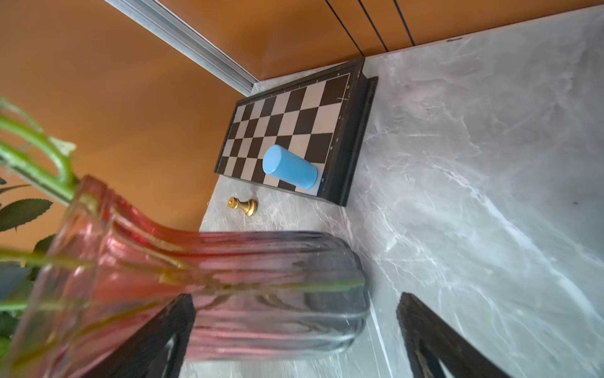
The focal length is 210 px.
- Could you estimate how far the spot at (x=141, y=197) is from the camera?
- 47.9 cm.
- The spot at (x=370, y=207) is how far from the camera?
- 22.6 cm.
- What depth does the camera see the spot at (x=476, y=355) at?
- 6.1 cm.
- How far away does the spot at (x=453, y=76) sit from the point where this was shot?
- 20.4 cm.
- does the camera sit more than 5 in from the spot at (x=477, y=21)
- Yes.
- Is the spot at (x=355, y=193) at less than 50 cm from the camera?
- Yes.
